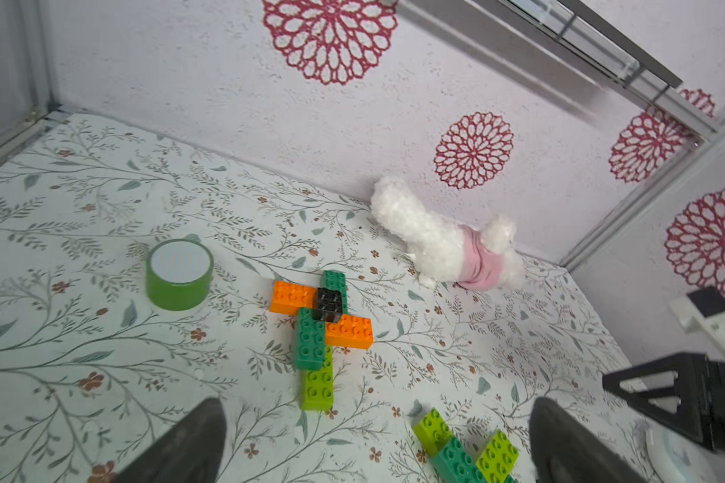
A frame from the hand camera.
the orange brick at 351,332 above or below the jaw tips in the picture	above
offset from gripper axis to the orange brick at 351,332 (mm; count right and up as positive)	-37, -191
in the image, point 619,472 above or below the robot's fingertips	below
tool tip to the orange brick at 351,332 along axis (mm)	236
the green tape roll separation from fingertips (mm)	317
